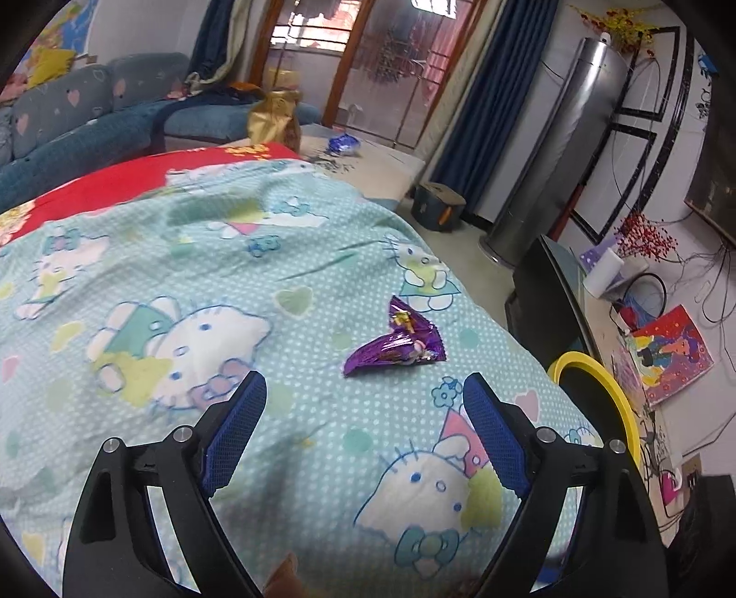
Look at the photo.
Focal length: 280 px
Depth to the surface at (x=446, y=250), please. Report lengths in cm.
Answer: Approx. 164.4 centimetres
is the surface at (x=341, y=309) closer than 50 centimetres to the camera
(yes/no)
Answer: Yes
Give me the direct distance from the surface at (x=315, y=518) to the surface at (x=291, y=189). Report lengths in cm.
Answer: Approx. 33.8 centimetres
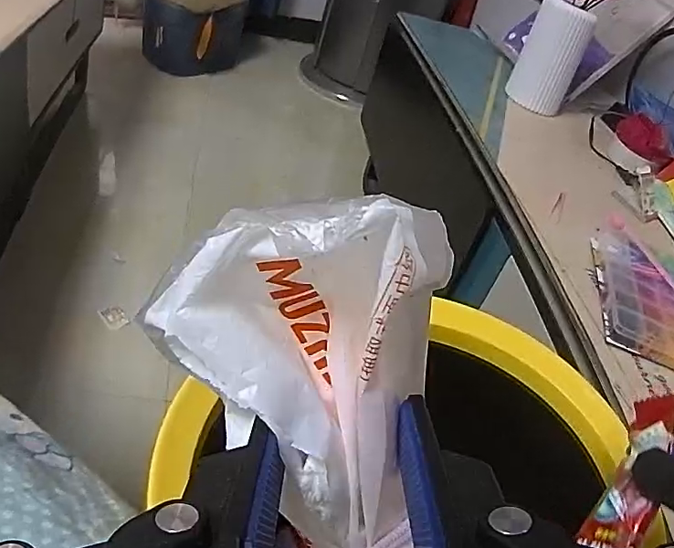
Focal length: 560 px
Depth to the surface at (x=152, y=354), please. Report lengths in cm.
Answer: Approx. 88.2 centimetres
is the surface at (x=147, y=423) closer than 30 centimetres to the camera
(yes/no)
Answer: No
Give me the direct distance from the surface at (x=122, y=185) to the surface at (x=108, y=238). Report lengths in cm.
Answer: Approx. 17.9 centimetres
